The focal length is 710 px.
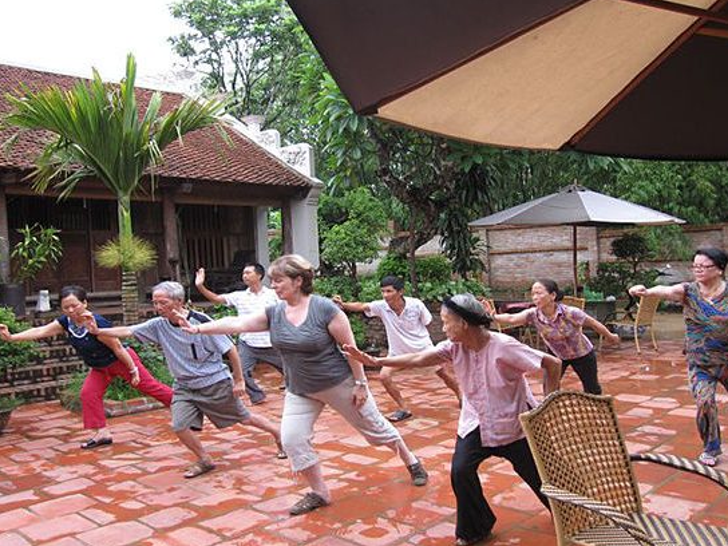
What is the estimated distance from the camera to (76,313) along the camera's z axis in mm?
5902

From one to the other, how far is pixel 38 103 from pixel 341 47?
6.74 m

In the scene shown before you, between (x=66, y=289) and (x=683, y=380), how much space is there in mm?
6809

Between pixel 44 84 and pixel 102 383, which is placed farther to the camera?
pixel 44 84

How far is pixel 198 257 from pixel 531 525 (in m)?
13.4

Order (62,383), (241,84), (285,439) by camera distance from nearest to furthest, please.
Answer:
(285,439), (62,383), (241,84)

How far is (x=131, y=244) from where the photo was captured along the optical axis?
8.84 metres

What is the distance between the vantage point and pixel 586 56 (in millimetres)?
2921

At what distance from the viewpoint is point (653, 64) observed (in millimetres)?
3098

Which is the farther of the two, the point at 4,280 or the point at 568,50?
the point at 4,280

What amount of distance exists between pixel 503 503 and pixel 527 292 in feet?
49.4

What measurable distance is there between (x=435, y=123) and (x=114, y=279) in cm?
1307

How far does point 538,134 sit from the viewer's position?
3.38 meters

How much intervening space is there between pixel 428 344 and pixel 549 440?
387 cm

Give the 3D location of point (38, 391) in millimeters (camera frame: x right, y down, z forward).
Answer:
(-4227, 1536, 9113)

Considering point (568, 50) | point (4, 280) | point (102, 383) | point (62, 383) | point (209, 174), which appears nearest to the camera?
point (568, 50)

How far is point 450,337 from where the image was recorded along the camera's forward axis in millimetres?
3757

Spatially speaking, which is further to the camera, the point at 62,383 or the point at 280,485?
the point at 62,383

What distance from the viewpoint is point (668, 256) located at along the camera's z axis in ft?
58.7

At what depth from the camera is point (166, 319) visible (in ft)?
17.3

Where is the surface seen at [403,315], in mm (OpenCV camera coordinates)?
(374, 400, 6703)

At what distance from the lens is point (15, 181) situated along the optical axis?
11.3 m

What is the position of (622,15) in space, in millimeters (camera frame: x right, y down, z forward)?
(981, -976, 2689)
